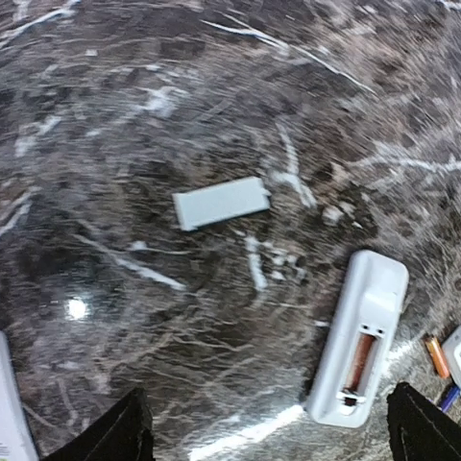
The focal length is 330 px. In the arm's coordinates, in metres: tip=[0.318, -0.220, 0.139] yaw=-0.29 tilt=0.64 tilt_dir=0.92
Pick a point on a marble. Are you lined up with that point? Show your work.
Marble: at (400, 125)
Where the gripper would land, going straight down: (222, 343)
Offset right in the image ~ 0.162 m
Offset up in the image ~ 0.183 m
Image right, in the arm's axes = (cos(yaw), sin(yaw)) = (cos(-0.29), sin(-0.29)) = (0.958, -0.286)
Image up, in the arm's axes = (-sin(yaw), cos(yaw)) = (0.286, 0.958)
Move = offset right * image right + offset up * image up = 0.162 * (0.958, -0.286) + 0.183 * (0.286, 0.958) = (0.208, 0.129) m
Target = tip + move = (0.318, -0.220) + (0.208, 0.129) = (0.526, -0.091) m
Length of the move = sqrt(0.208**2 + 0.129**2) = 0.245 m
Lined up (within 0.02 m)? 0.245 >= 0.02, so no
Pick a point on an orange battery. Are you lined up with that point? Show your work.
Orange battery: at (432, 345)
Where the gripper would land, going straight down: (222, 343)
Offset right in the image ~ 0.173 m
Offset up in the image ~ -0.017 m
Image right, in the arm's axes = (cos(yaw), sin(yaw)) = (cos(-0.29), sin(-0.29)) = (0.958, -0.286)
Image up, in the arm's axes = (-sin(yaw), cos(yaw)) = (0.286, 0.958)
Move = offset right * image right + offset up * image up = 0.173 * (0.958, -0.286) + (-0.017) * (0.286, 0.958) = (0.161, -0.066) m
Target = tip + move = (0.318, -0.220) + (0.161, -0.066) = (0.479, -0.286) m
Length of the move = sqrt(0.161**2 + (-0.066)**2) = 0.174 m
Lined up (within 0.02 m)? 0.174 >= 0.02, so no
